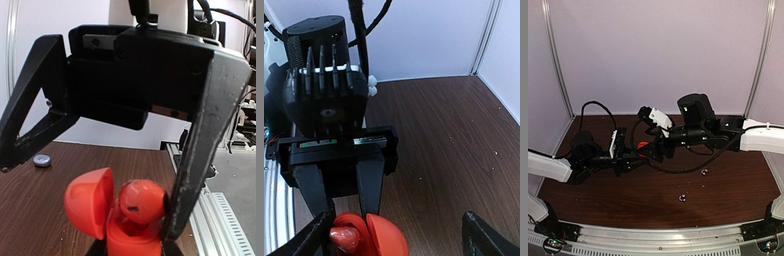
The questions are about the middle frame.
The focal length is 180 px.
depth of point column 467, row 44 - 66 cm
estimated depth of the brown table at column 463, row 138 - 48 cm
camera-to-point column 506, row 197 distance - 37 cm
